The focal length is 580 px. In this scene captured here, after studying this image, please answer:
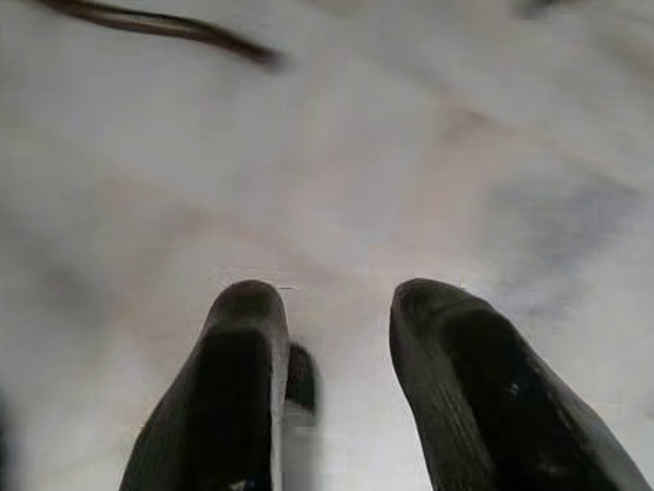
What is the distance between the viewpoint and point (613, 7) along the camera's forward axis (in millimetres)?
814

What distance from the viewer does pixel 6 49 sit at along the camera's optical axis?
2.444ft

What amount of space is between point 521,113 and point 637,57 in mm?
177

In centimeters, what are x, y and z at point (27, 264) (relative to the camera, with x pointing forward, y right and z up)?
(69.8, -37.7, -2.4)

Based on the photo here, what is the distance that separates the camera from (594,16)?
810mm

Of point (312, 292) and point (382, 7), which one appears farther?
point (382, 7)

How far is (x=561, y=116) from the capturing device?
2.567 ft

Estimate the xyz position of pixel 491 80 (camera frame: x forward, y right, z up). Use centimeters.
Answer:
(78.3, 21.3, 21.5)

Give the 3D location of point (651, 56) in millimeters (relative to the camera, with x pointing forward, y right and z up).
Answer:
(808, 427, 249)

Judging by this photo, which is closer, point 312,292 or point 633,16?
point 312,292

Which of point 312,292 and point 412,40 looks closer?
point 312,292

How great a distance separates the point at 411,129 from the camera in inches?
29.84

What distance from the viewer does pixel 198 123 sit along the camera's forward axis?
73.5 cm

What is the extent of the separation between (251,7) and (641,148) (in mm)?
541

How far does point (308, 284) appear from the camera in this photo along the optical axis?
67.9cm

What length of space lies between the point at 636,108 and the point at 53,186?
76.4 cm

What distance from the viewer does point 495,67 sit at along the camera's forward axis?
2.581ft

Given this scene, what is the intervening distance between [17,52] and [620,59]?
31.53 inches

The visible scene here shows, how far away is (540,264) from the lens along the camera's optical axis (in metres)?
0.724

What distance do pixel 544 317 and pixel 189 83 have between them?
527 mm

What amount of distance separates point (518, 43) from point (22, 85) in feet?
2.167
